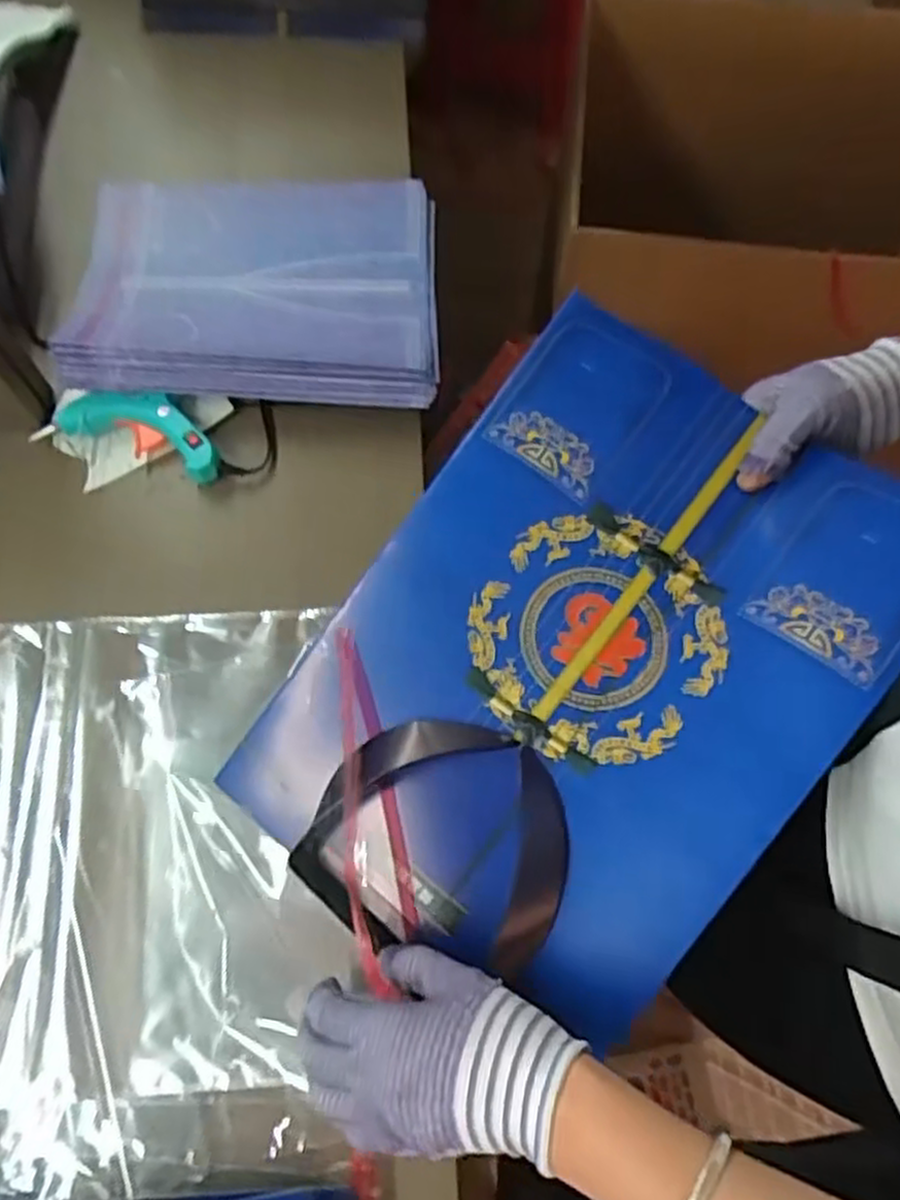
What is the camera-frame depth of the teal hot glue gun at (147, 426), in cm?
61.5
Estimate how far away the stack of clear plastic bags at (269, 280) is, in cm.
66.0
